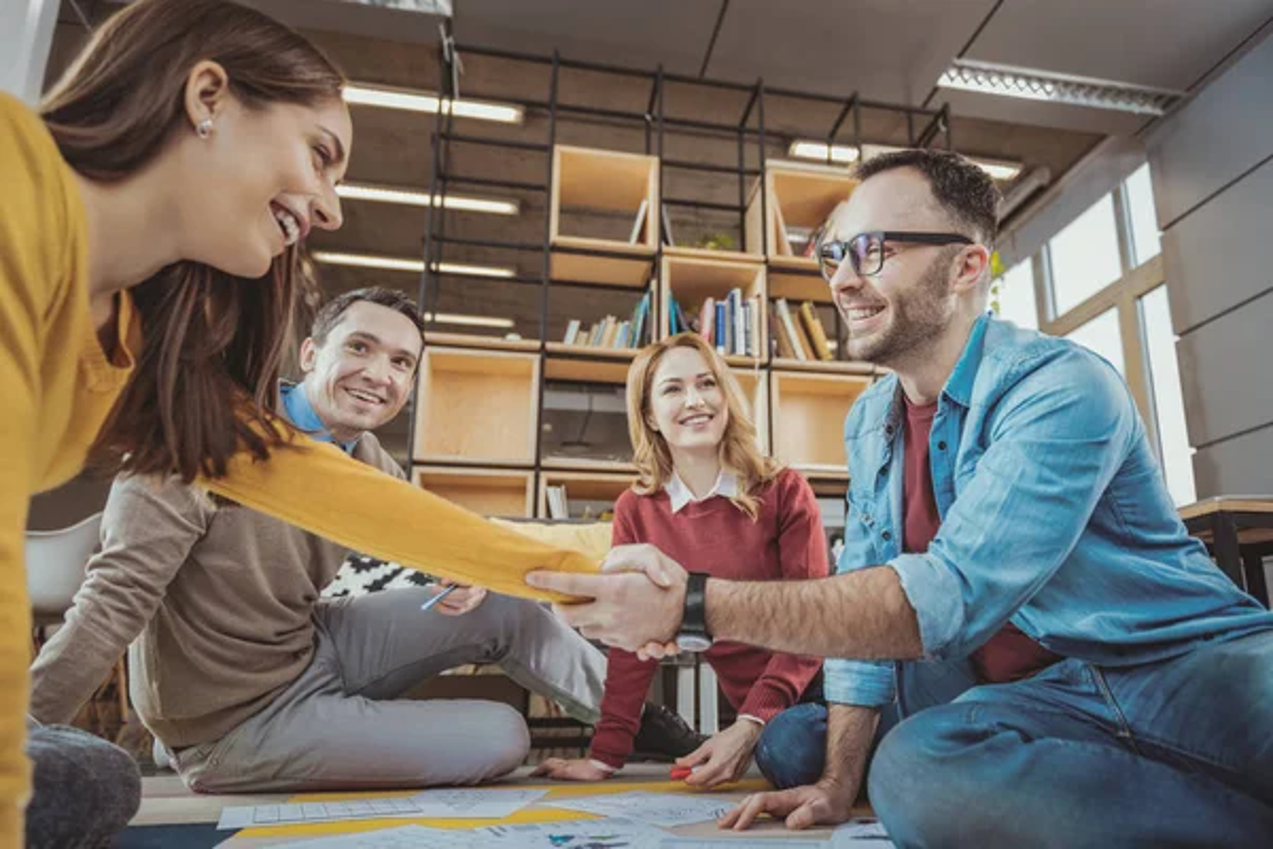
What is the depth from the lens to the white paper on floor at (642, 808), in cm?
133.4
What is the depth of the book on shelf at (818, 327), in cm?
380.1
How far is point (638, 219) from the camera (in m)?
3.885
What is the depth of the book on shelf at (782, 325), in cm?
376.0
